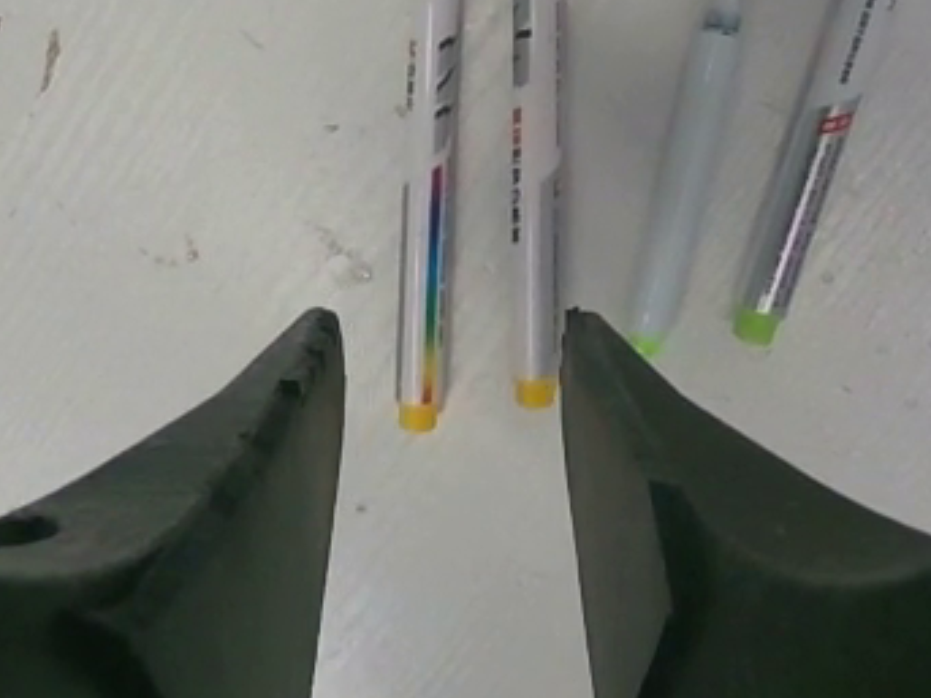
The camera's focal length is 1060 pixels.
> Sideways distance, fingertips to the yellow cap seen at x=533, y=392 in mm? Answer in a sentence.
To be in line with the yellow cap seen at x=533, y=392, the fingertips should slide 17mm right.
> In this wrist-cam shot, is the light green cap seen at x=758, y=329 on the left or the right side of the fingers? Answer in a sentence.
The lateral correction needed for the light green cap seen at x=758, y=329 is to the right.
> How far past the fingertips, in the pointing direction, is the light green cap seen at x=758, y=329 in mm? Answer in a sentence.
The remaining forward travel before the fingers are even with the light green cap seen at x=758, y=329 is 42mm.
> Give the along-axis distance from the fingertip plane to the yellow cap seen at x=533, y=392. I need it in mm. Answer in a sentence.
The fingertips would come level with the yellow cap seen at x=533, y=392 after a forward move of 38mm.
